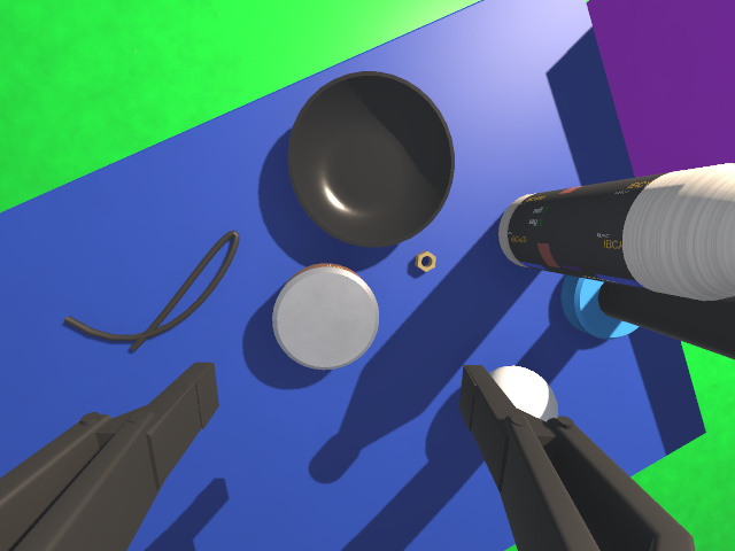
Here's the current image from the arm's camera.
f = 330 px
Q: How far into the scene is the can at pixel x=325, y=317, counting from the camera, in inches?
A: 10
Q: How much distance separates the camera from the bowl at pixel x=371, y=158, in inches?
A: 11
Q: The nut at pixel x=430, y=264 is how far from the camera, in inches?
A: 12
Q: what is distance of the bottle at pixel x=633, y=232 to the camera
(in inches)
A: 7
